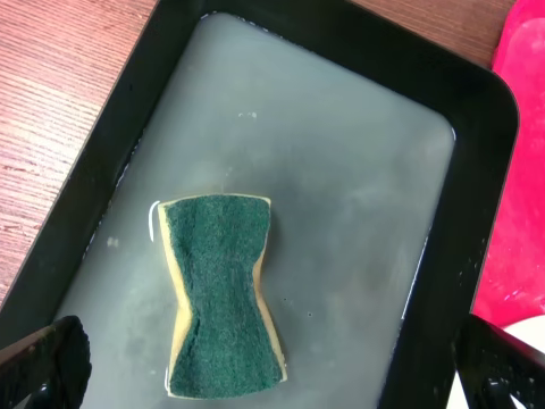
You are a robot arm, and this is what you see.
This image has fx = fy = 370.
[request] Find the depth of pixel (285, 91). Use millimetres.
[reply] 212 millimetres.
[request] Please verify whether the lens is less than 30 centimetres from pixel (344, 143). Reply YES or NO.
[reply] YES.
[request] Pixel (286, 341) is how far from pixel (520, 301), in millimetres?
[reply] 144 millimetres.
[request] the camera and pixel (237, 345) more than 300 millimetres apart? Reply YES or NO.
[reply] NO.
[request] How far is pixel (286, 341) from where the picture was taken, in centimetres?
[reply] 19.3 centimetres.
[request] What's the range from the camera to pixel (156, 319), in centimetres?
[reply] 18.3 centimetres.
